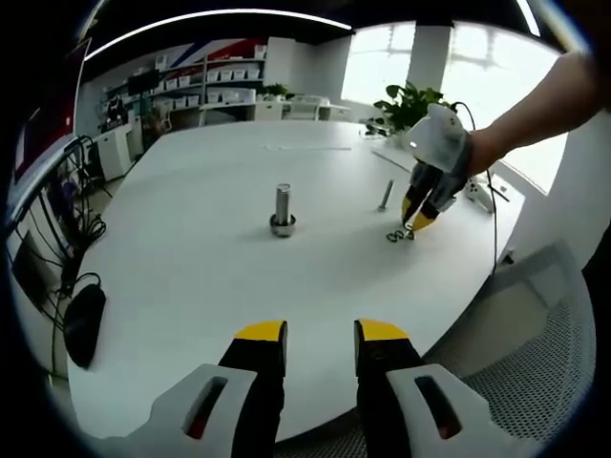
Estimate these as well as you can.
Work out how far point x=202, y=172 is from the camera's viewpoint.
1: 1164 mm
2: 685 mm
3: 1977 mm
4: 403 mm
4: 403 mm
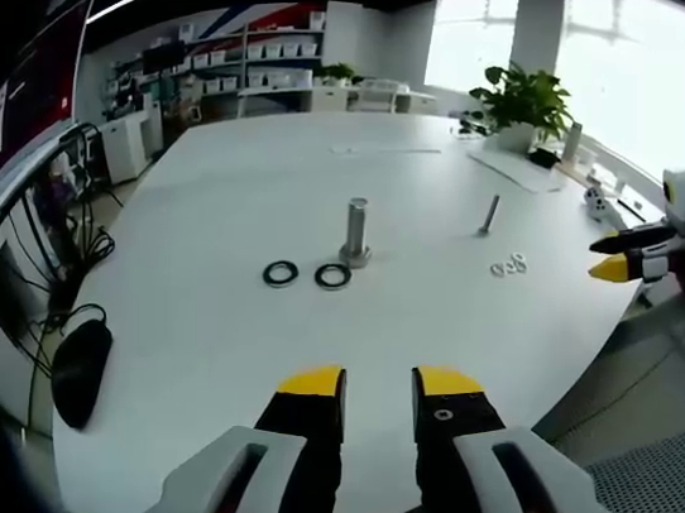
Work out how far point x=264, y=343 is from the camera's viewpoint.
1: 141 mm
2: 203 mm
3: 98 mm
2: 203 mm
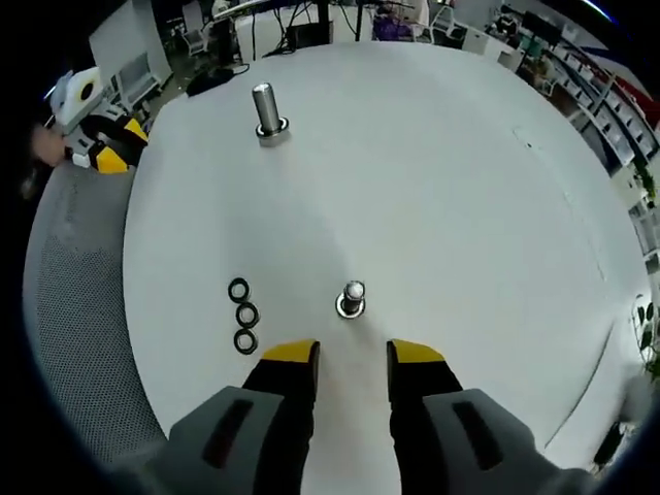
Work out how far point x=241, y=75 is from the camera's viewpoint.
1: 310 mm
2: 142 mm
1: 310 mm
